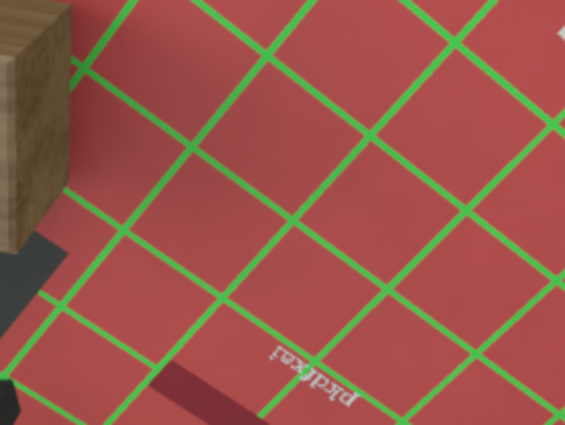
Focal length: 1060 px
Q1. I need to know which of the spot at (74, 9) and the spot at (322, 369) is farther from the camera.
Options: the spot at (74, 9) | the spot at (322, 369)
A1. the spot at (322, 369)

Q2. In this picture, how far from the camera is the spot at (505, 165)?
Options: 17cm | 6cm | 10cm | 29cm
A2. 29cm

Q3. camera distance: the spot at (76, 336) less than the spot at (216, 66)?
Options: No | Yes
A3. No

